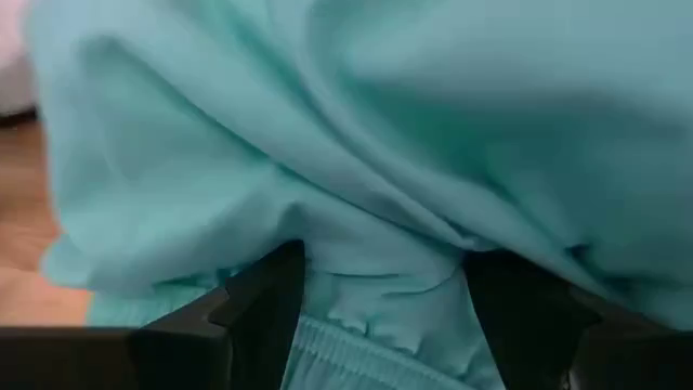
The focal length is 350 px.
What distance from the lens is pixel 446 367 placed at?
0.098 metres

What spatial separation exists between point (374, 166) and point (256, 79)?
3.4 cm

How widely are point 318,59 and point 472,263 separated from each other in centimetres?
6.8

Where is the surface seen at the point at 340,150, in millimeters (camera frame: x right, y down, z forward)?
(-2, -10, 79)

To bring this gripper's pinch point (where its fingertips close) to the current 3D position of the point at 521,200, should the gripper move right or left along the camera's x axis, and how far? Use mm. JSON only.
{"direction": "right", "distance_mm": 28}

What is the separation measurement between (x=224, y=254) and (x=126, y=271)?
0.088ft

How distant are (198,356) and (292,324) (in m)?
0.047

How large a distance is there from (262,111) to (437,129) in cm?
3.9

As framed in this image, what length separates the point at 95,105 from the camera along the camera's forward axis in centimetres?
8.8

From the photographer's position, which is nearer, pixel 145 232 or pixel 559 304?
pixel 559 304

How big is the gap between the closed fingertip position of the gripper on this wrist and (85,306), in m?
0.120

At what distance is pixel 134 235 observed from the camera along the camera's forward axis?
3.62 inches

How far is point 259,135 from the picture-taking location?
0.081 m

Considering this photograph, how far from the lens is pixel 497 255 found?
0.297 feet

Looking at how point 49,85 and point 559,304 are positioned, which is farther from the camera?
point 49,85

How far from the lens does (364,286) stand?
9.7cm

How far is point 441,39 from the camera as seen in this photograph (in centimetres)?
6.6

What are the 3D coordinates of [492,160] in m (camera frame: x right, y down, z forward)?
(0.031, -0.008, 0.076)

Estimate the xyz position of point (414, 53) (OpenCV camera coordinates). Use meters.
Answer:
(0.012, -0.028, 0.068)

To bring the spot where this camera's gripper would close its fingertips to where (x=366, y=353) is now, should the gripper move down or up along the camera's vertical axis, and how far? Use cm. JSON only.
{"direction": "down", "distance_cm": 2.5}

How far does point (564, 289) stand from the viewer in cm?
7.1

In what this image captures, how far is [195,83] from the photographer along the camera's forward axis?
8.1 cm

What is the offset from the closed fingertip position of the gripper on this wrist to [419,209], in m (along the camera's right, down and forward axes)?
(0.005, -0.015, -0.028)
